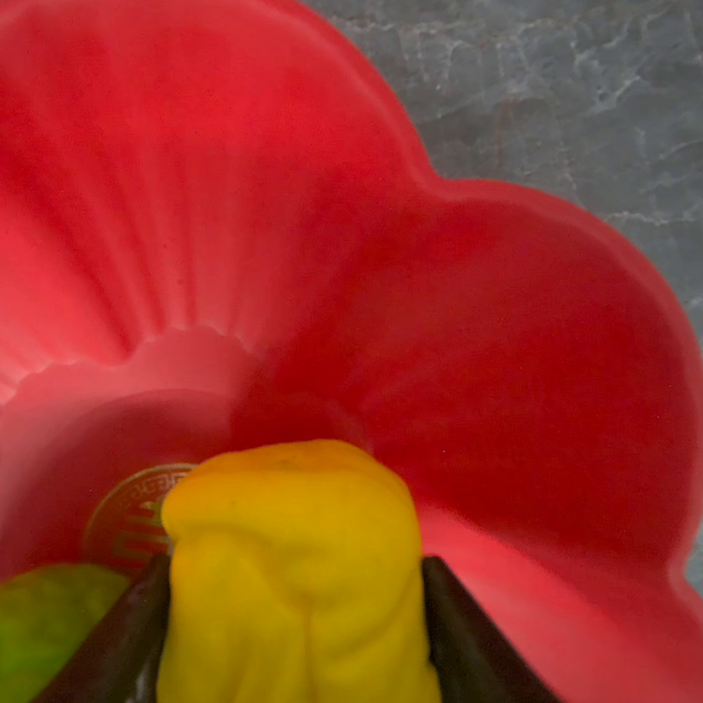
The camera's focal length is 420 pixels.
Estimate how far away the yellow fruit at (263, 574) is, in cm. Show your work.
Actual size ~ 4.6 cm
Endpoints: (170, 574), (421, 574)
Size in pixels = 421 - 170 = 251 px
Depth = focal length * actual size / size in pixels = 420 * 4.6 / 251 = 7.7 cm
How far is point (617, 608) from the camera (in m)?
0.094
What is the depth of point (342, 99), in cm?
7.2
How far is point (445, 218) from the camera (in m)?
0.078
